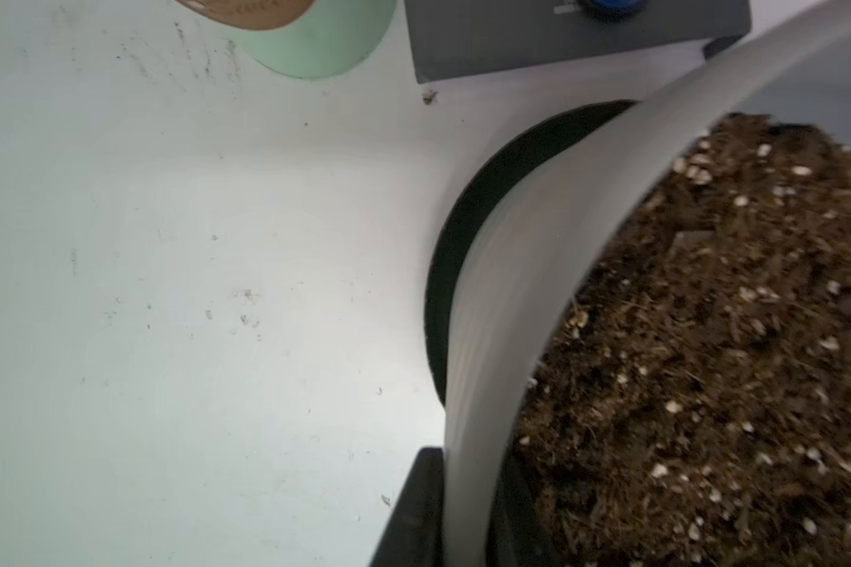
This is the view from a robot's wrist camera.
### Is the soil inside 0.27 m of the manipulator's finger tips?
Yes

